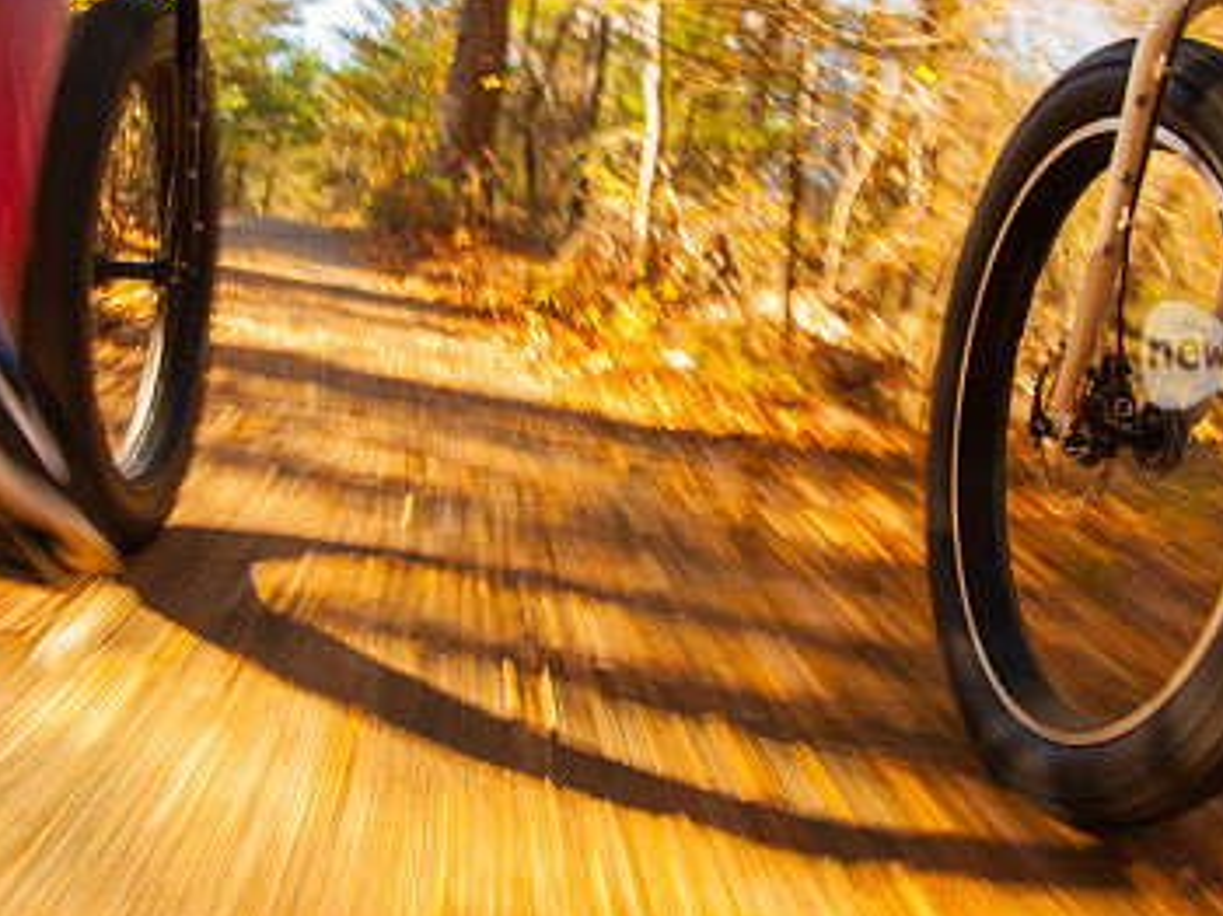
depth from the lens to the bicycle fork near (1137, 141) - 1.36 metres
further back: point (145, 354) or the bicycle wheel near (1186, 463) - point (145, 354)
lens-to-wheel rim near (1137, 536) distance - 1.59 metres
